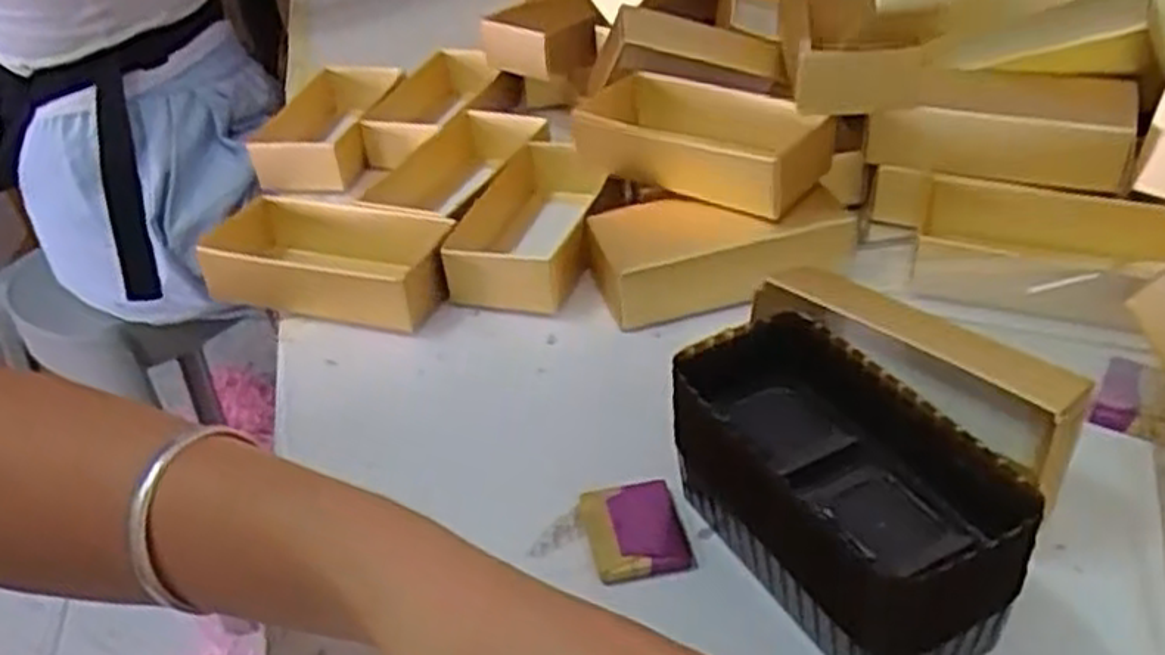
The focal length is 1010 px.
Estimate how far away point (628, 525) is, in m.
0.354
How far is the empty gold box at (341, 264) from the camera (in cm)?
50.5
